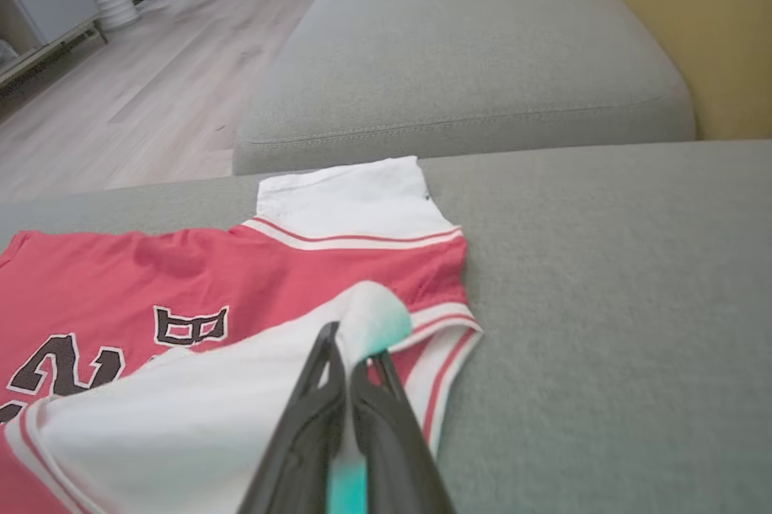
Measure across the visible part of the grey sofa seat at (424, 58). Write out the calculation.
Real size ≈ 50.5 cm
Opposite edges: (270, 71), (654, 41)
Size in the image = √((654 - 270)² + (71 - 41)²) = 385 px
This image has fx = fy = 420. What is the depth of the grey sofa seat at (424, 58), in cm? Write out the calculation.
Depth = focal length × real size / size in the image = 420 × 50.5 / 385 = 55.1 cm
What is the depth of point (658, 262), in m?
0.225
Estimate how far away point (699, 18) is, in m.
0.446
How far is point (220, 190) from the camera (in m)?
0.384
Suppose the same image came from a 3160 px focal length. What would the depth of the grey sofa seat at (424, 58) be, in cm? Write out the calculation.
Depth = focal length × real size / size in the image = 3160 × 50.5 / 385 = 414.5 cm
